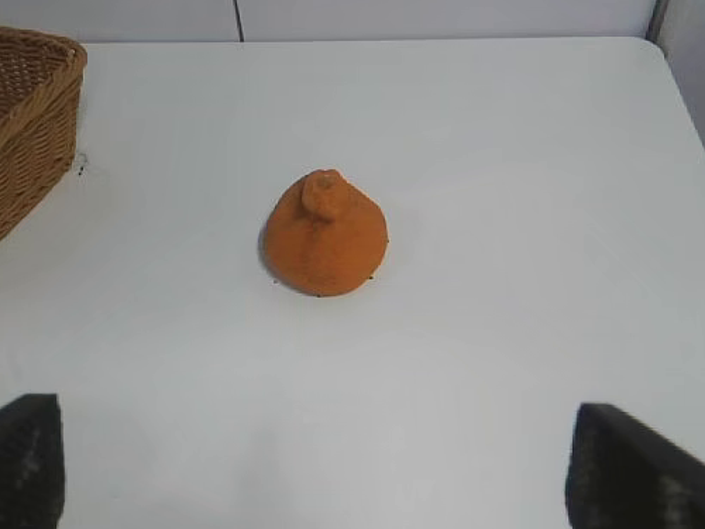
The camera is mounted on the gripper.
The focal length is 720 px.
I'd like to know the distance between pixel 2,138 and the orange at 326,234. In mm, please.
Best guess: 213 mm.
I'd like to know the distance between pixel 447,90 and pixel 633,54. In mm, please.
Best guess: 175 mm.
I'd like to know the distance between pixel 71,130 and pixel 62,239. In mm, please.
Best guess: 81 mm.
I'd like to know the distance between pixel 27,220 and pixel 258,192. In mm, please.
Best guess: 169 mm.
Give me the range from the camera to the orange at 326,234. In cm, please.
Its depth is about 44.7 cm.
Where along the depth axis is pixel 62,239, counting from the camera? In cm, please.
Approximately 50.7 cm.
